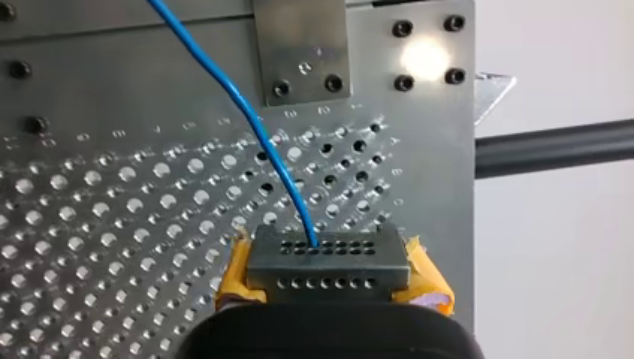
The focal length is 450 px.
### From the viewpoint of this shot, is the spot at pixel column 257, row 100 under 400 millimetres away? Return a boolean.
True

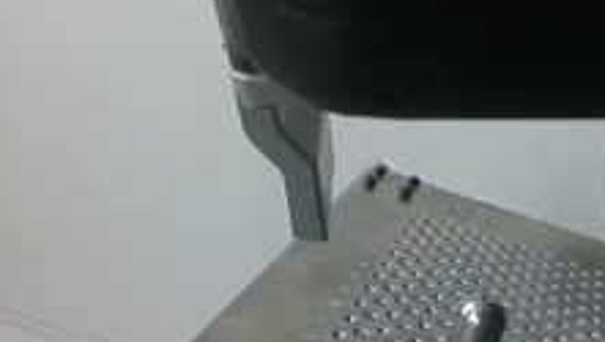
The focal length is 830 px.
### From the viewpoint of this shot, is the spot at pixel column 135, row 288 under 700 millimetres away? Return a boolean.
False

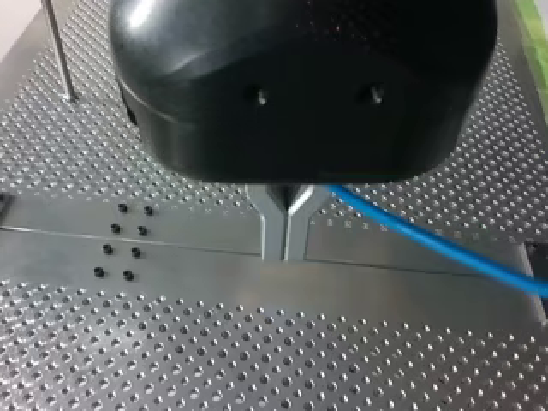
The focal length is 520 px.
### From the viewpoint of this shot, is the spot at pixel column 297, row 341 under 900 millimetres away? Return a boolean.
True

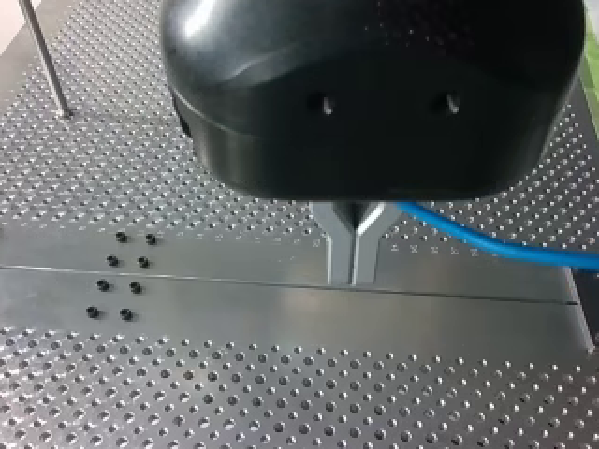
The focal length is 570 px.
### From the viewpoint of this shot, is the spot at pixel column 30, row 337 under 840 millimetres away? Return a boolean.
True

